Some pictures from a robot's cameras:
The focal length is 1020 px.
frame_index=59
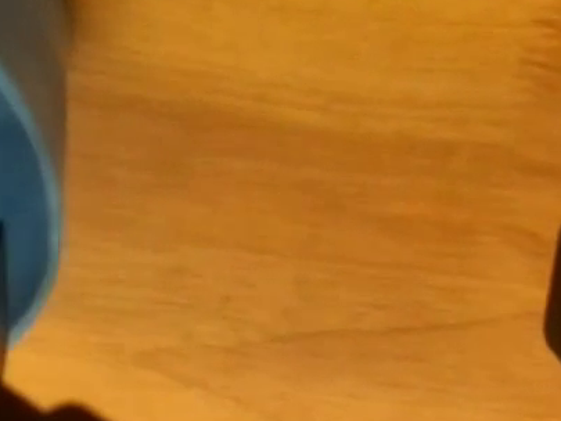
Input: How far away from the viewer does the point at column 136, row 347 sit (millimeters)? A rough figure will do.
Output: approximately 268 millimeters
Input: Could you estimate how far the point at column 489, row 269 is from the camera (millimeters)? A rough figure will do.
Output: approximately 259 millimeters
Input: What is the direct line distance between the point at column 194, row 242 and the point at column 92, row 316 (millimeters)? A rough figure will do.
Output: approximately 36 millimeters
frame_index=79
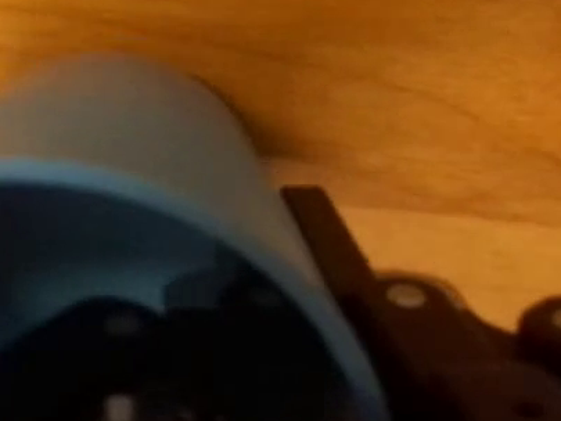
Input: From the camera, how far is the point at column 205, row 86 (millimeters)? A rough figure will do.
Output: approximately 185 millimeters
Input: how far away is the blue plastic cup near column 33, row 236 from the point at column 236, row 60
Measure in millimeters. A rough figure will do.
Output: approximately 50 millimeters
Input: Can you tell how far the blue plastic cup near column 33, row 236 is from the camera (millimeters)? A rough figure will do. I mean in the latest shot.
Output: approximately 189 millimeters
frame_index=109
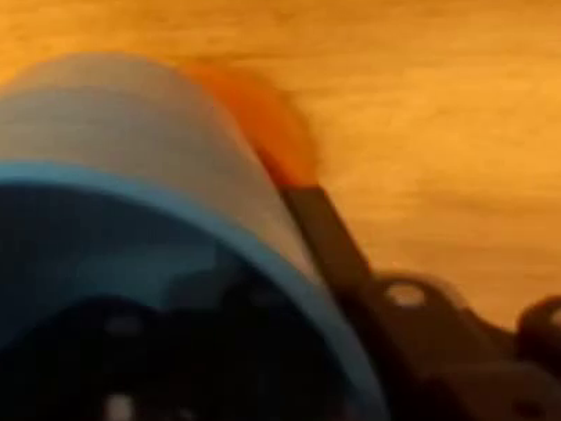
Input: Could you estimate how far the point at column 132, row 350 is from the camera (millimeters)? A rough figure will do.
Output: approximately 117 millimeters
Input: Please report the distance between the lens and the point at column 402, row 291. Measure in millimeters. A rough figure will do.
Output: approximately 135 millimeters
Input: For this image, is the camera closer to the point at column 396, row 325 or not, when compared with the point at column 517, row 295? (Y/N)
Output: Y
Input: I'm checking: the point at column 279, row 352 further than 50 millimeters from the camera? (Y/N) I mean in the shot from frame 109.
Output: Y
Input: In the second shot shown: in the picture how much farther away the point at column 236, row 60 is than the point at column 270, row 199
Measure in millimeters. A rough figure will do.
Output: approximately 43 millimeters
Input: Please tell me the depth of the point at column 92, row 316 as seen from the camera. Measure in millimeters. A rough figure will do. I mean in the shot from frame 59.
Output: approximately 263 millimeters
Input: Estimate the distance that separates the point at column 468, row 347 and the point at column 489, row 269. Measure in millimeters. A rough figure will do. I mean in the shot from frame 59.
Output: approximately 23 millimeters
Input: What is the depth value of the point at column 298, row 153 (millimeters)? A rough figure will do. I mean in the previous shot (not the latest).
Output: approximately 191 millimeters
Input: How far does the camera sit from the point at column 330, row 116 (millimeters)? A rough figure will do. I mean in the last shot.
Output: approximately 267 millimeters
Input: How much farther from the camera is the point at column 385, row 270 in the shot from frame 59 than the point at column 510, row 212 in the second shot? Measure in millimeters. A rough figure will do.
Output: 62 millimeters
